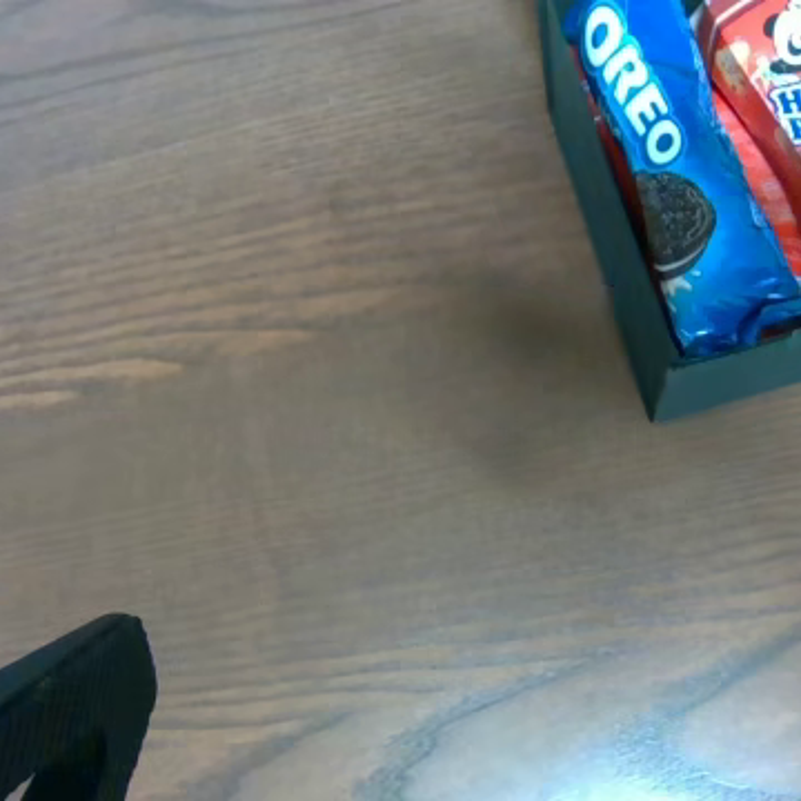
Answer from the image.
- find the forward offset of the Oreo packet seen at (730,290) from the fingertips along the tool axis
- About 17.0 centimetres
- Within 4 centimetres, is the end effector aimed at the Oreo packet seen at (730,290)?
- No
